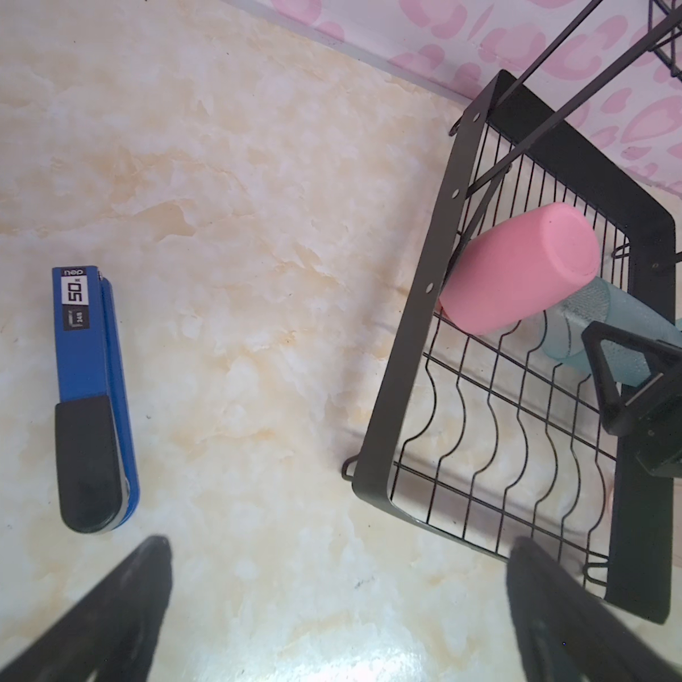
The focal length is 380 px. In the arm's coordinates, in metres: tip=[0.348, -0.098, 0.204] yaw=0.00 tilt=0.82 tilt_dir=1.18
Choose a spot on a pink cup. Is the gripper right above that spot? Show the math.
Pink cup: at (529, 261)
Going straight down, the gripper lands at: (223, 495)
Error right in the image ≈ 0.178 m
Error up in the image ≈ 0.145 m
Image right, in the arm's axes = (cos(yaw), sin(yaw)) = (cos(0.00), sin(0.00)) = (1.000, 0.000)
Image up, in the arm's axes = (-sin(yaw), cos(yaw)) = (0.000, 1.000)
Move = error right × image right + error up × image up = 0.178 × (1.000, 0.000) + 0.145 × (0.000, 1.000) = (0.178, 0.145) m
Target = tip + move = (0.348, -0.098) + (0.178, 0.145) = (0.526, 0.047) m
Distance to move = √(0.178² + 0.145²) = 0.230 m
Lined up (within 0.02 m)? 0.230 ≥ 0.02, so no
